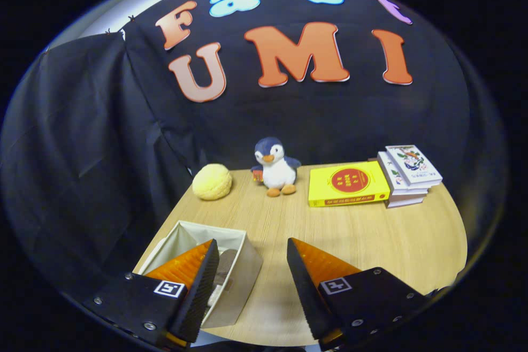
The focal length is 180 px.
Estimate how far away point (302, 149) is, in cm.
78.0
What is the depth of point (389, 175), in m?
0.457
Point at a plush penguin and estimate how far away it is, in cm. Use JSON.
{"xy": [276, 167], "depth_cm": 59.4}
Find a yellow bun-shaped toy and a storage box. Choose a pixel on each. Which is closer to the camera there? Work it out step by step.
Yellow bun-shaped toy: pixel (212, 181), depth ≈ 63.4 cm
Storage box: pixel (189, 234), depth ≈ 42.2 cm
Comparison: 42.2 < 63.4
Closer: storage box
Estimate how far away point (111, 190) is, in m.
0.679
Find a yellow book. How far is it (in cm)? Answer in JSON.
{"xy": [350, 183], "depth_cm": 50.0}
